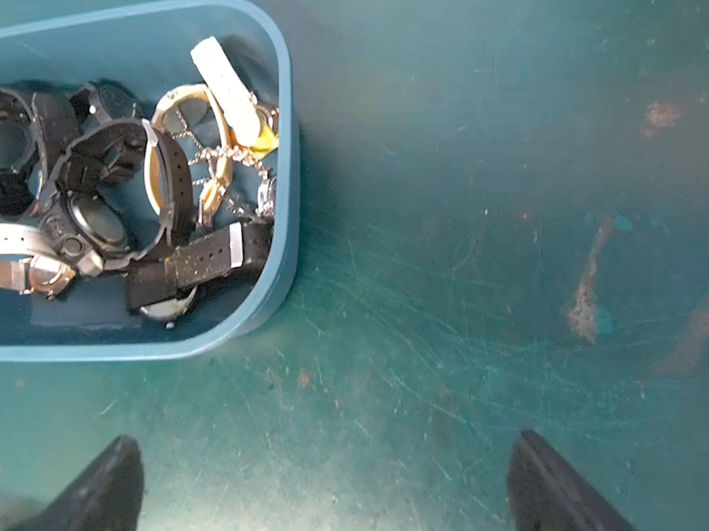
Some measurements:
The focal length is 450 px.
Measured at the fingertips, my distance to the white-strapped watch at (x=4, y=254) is 20.3 centimeters.
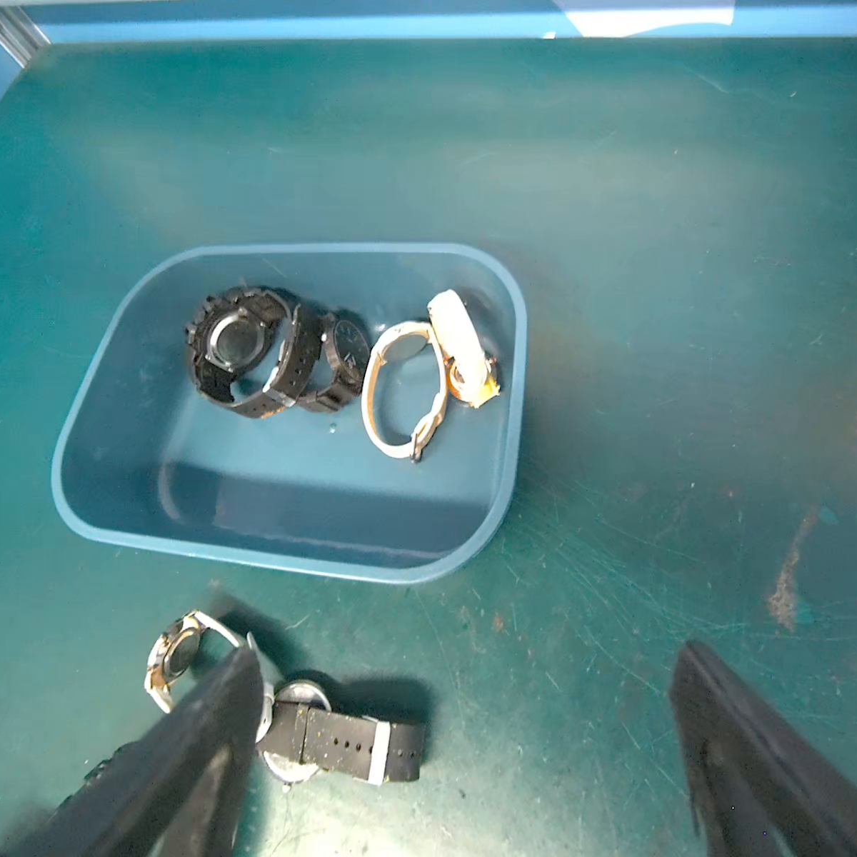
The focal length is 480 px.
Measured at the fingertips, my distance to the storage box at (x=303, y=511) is 21.3 centimeters.
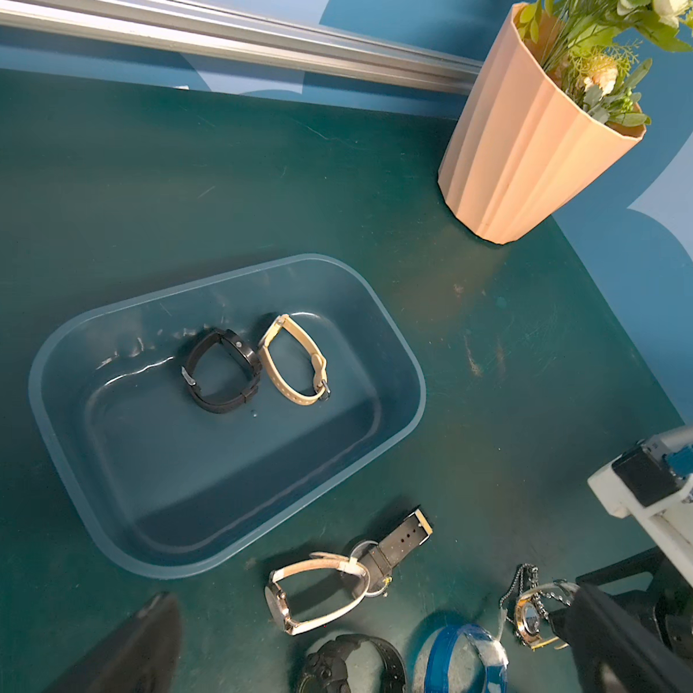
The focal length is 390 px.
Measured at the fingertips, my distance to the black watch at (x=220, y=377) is 24.7 centimeters.
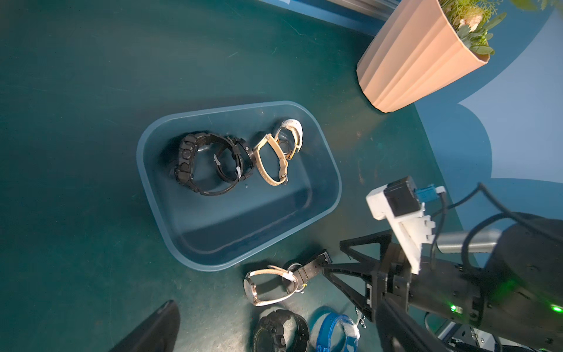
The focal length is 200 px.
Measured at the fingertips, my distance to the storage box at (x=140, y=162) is 16.7 centimeters.
